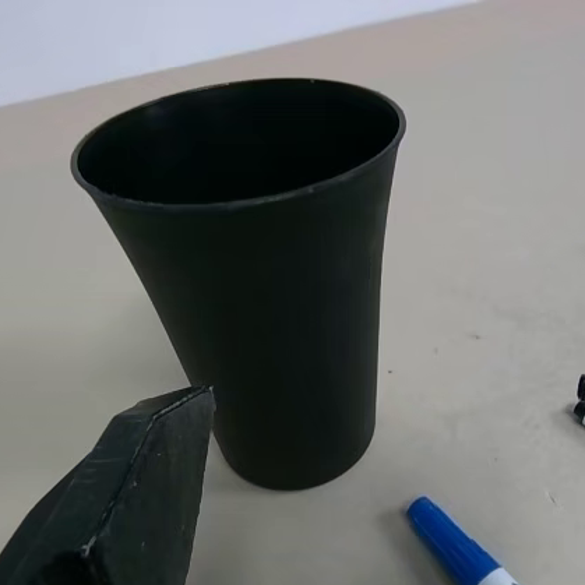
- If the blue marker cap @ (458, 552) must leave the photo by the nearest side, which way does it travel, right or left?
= right
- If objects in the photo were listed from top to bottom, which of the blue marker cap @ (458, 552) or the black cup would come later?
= the blue marker cap
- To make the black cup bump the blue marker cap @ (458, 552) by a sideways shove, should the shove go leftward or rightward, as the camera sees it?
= rightward
